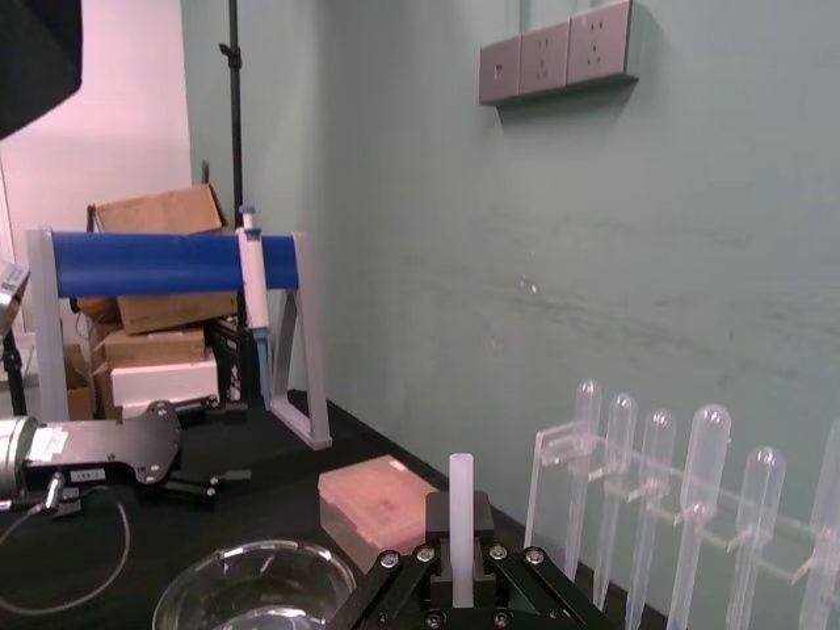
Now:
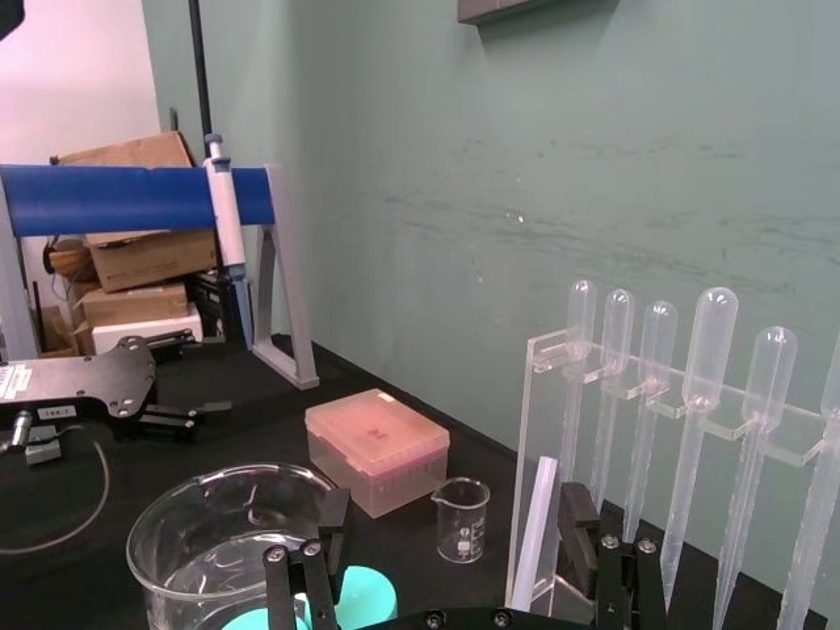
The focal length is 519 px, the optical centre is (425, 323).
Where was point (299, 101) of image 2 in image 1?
[326, 164]
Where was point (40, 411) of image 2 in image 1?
[72, 473]
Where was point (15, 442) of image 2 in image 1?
[48, 505]
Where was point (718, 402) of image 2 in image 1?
[715, 509]
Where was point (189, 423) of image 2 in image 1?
[211, 491]
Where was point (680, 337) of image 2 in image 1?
[689, 414]
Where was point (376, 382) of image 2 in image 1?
[388, 447]
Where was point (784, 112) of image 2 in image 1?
[786, 206]
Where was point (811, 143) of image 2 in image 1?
[813, 237]
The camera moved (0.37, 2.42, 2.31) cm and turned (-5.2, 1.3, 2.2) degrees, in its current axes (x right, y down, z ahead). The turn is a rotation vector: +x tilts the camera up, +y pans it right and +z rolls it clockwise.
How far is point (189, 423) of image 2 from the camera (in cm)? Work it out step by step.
Match in image 1: (211, 491)
Lens distortion: small
Corrected for the turn = (211, 491) rotated by (5.2, -1.3, -2.2) degrees = (208, 450)
Disparity in y = 450 - 423 = 27 px
Pixels from centre = 450 - 323 = 127 px
Depth = (focal length × move down - pixels from centre × move ahead) / disparity = (519 × 2.42 - 127 × 2.31) / 27 = (1255.98 - 293.37) / 27 = 962.61 / 27 = 35.7 cm
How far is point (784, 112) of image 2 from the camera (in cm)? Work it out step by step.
Match in image 1: (786, 206)
Lens distortion: small
Corrected for the turn = (786, 206) rotated by (5.2, -1.3, -2.2) degrees = (772, 144)
Disparity in y = 144 - 112 = 32 px
Pixels from centre = 144 - 323 = -179 px
Depth = (focal length × move down - pixels from centre × move ahead) / disparity = (519 × 2.42 - (-179) × 2.31) / 32 = (1255.98 - (-413.49)) / 32 = 1669.47 / 32 = 52.2 cm
